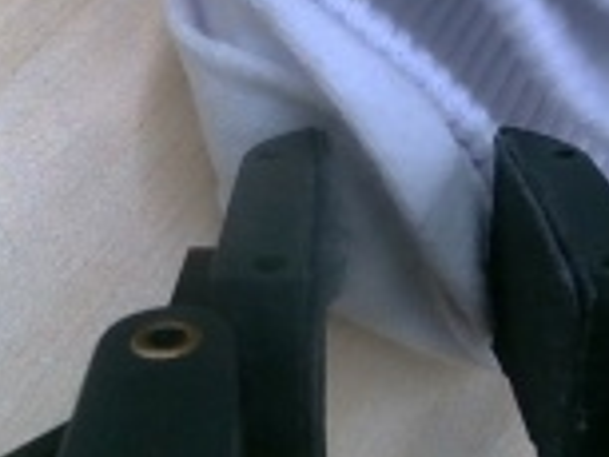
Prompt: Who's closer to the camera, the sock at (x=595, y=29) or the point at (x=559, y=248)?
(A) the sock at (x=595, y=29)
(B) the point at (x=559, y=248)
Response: (B)

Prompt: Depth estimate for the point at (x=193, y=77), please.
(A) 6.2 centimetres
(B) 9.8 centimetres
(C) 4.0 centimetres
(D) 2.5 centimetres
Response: (B)

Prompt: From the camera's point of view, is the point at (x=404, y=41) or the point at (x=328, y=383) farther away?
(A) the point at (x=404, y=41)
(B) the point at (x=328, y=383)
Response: (B)

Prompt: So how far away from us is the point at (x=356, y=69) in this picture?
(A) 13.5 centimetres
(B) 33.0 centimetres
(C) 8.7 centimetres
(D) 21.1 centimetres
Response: (C)

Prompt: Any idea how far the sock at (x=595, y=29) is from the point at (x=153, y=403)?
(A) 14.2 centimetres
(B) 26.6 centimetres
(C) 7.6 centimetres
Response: (C)

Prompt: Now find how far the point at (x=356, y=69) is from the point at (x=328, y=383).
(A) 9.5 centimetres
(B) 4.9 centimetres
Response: (B)

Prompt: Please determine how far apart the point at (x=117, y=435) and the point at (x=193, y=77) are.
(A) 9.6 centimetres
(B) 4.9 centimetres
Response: (B)

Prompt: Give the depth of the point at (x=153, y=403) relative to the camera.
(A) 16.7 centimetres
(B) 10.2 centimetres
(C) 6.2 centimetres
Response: (C)

